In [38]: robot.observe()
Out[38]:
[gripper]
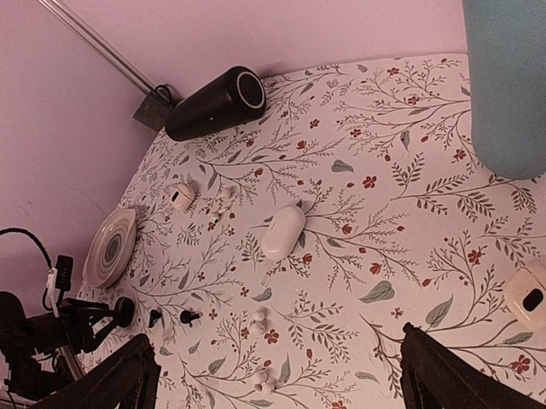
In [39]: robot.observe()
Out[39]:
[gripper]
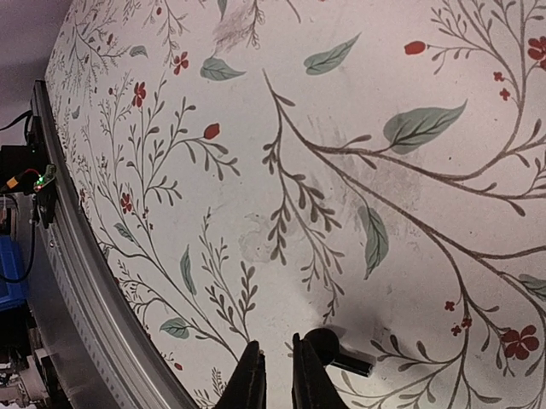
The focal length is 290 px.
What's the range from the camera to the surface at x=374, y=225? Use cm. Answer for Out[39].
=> 10.1
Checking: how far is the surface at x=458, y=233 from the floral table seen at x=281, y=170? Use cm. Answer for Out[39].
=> 7.3
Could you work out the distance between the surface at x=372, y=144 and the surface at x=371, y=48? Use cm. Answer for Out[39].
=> 3.8
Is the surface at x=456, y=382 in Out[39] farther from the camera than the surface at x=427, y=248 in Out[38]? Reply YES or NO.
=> NO
